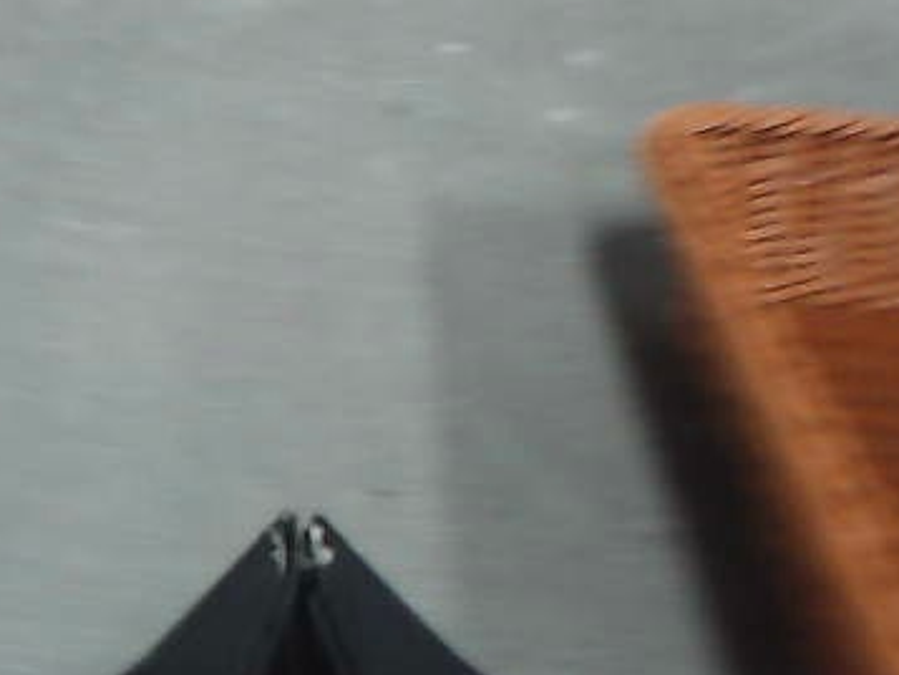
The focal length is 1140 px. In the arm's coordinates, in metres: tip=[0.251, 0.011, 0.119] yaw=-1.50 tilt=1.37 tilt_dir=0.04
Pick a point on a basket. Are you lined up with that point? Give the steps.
Basket: at (847, 323)
Going straight down, the gripper lands: below the picture
Offset right in the picture ≈ 0.192 m
Offset up in the picture ≈ 0.218 m
Picture right, in the arm's axes = (cos(yaw), sin(yaw)) = (cos(-1.50), sin(-1.50)) = (0.071, -0.997)
Picture up, in the arm's axes = (-sin(yaw), cos(yaw)) = (0.997, 0.071)
Move = offset right * picture right + offset up * picture up = 0.192 * (0.071, -0.997) + 0.218 * (0.997, 0.071) = (0.231, -0.176) m
Target = tip + move = (0.251, 0.011) + (0.231, -0.176) = (0.482, -0.165) m
Length of the move = sqrt(0.231^2 + (-0.176)^2) = 0.290 m
Lined up (within 0.02 m)? 0.290 >= 0.02, so no
